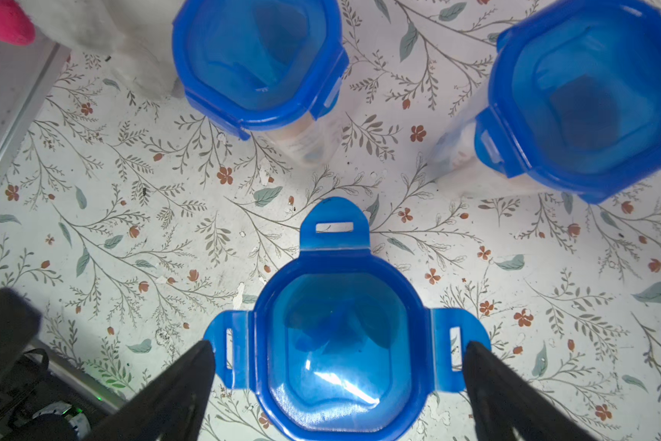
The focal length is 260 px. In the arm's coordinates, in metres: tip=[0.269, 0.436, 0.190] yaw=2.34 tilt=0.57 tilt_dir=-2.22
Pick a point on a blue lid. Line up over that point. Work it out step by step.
Blue lid: pixel (343, 347)
Where the gripper would land: (345, 336)
Gap right in the image ≈ -0.001 m
Gap up in the image ≈ -0.004 m
Image right, in the arm's axes = (cos(yaw), sin(yaw)) = (cos(2.34), sin(2.34)) = (-0.696, 0.718)
Image up, in the arm's axes = (-sin(yaw), cos(yaw)) = (-0.718, -0.696)
Move = gap right · image right + gap up · image up = -0.001 · (-0.696, 0.718) + (-0.004) · (-0.718, -0.696) = (0.004, 0.002) m
New position = tip + move = (0.269, 0.436) + (0.004, 0.002) = (0.273, 0.438) m
Length of the move = √(0.004² + 0.002²) = 0.004 m
Already lined up (within 0.02 m)? 0.004 < 0.02, so yes
